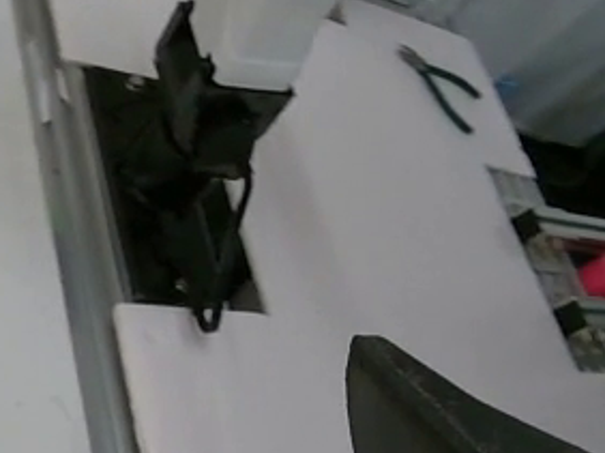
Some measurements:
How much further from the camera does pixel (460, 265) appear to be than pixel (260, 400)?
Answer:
How much farther pixel (460, 265) is than pixel (260, 400) from the camera: 25.2 centimetres.
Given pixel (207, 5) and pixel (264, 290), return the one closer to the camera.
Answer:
Pixel (207, 5) and pixel (264, 290) differ in depth, and the closer of them is pixel (207, 5).
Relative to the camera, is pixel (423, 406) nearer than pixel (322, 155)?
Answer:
Yes.
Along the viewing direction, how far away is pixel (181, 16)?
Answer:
Pixel (181, 16) is at a depth of 50.1 centimetres.
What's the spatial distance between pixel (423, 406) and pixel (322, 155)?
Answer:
A straight line from pixel (423, 406) to pixel (322, 155) would be 66.5 centimetres long.
